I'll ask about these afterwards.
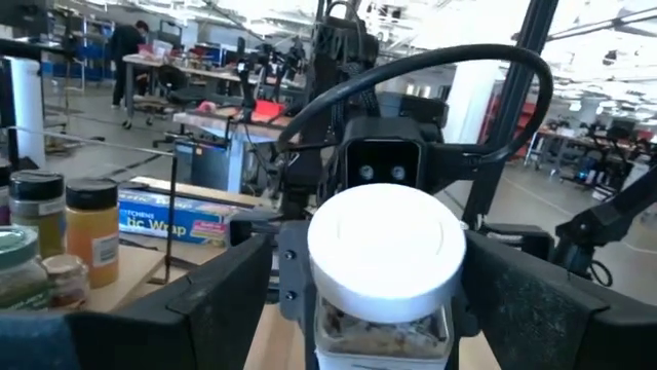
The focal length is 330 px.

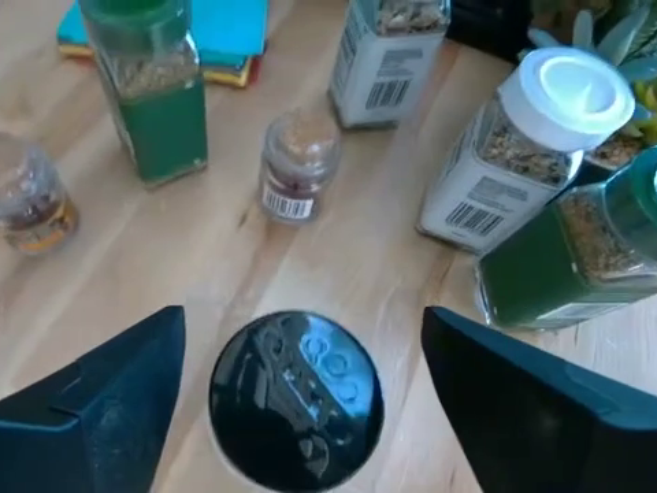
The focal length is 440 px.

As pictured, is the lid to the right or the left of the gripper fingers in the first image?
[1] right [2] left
2
